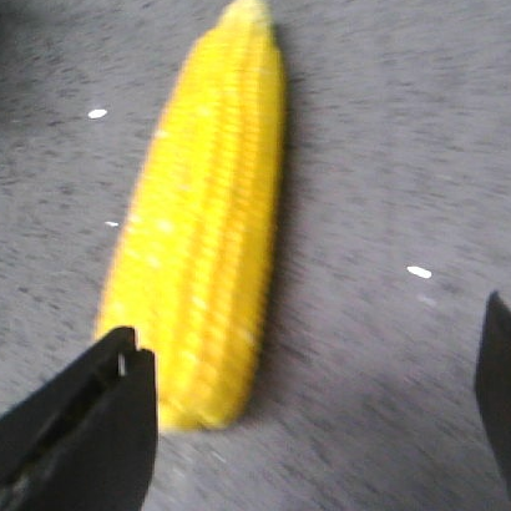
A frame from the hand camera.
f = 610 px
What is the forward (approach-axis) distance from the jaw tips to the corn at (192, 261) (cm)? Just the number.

8.1

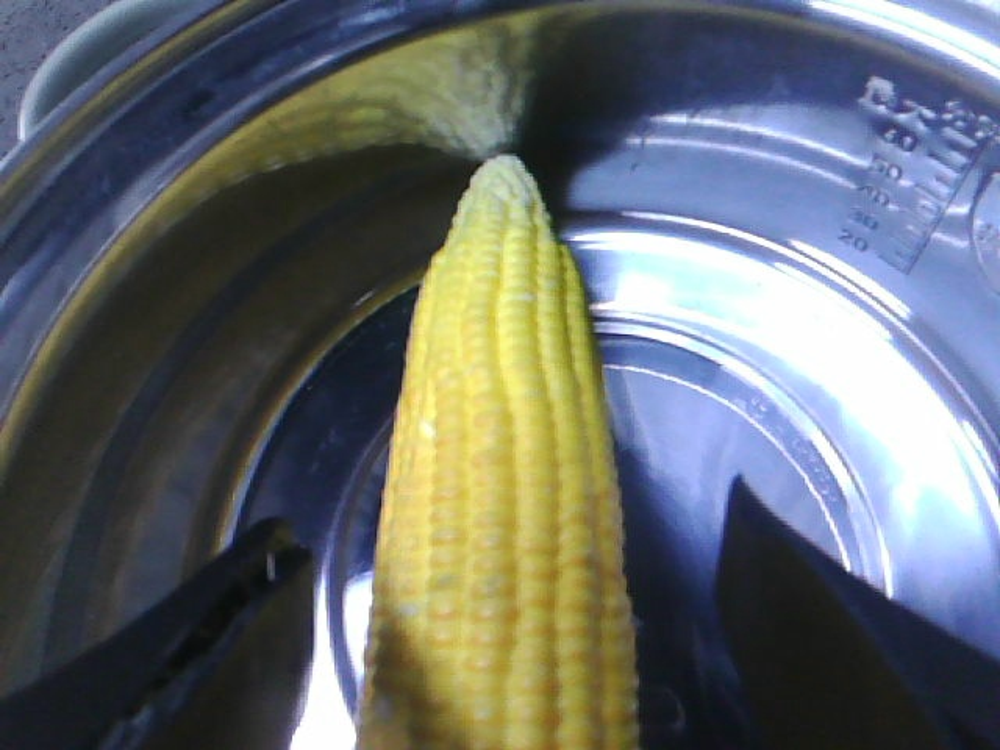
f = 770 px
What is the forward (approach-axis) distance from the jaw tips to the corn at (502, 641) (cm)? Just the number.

2.7

